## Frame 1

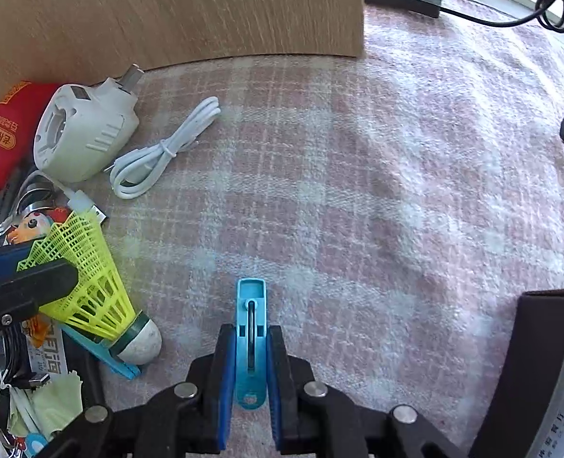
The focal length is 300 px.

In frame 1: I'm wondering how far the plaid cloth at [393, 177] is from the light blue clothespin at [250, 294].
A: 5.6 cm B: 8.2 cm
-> B: 8.2 cm
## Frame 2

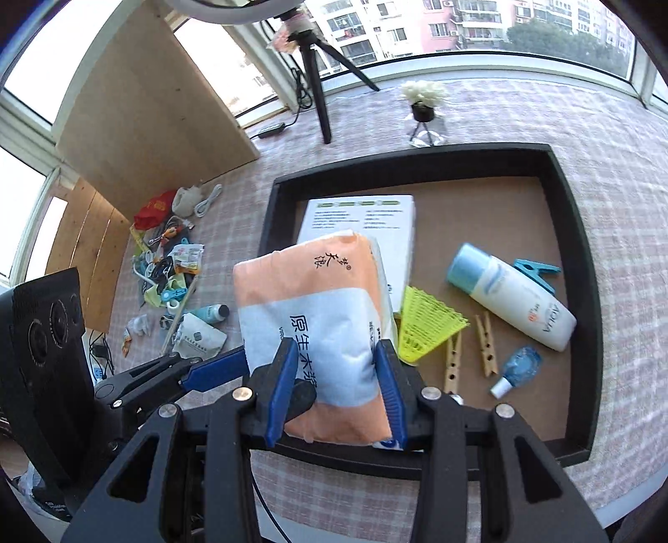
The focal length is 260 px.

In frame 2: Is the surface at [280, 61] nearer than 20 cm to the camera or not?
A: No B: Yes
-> A: No
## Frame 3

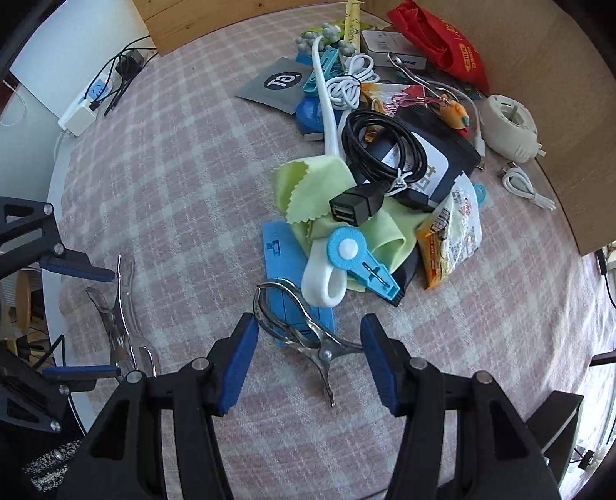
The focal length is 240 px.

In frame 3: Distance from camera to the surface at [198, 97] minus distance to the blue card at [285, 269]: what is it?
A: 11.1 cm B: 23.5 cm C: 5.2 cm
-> C: 5.2 cm
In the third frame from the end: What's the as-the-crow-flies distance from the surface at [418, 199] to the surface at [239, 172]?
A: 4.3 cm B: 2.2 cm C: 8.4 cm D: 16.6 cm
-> C: 8.4 cm
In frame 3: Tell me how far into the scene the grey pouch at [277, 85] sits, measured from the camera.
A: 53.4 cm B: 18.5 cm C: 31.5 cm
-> B: 18.5 cm
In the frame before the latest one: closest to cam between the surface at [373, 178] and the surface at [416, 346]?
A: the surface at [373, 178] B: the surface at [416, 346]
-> B: the surface at [416, 346]
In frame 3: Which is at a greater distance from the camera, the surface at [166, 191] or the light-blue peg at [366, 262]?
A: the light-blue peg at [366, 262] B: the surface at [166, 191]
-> B: the surface at [166, 191]
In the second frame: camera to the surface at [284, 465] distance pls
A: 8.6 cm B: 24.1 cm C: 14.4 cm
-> B: 24.1 cm
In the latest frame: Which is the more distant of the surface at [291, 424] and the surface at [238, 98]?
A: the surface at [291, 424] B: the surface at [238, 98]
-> B: the surface at [238, 98]
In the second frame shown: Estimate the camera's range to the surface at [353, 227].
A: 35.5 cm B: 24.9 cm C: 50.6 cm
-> B: 24.9 cm
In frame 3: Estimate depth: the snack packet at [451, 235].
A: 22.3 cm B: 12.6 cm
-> B: 12.6 cm
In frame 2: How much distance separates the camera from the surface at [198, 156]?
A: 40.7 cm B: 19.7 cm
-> A: 40.7 cm
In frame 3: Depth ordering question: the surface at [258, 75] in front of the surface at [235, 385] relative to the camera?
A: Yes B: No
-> B: No
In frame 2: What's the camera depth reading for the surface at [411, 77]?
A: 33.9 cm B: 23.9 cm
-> A: 33.9 cm
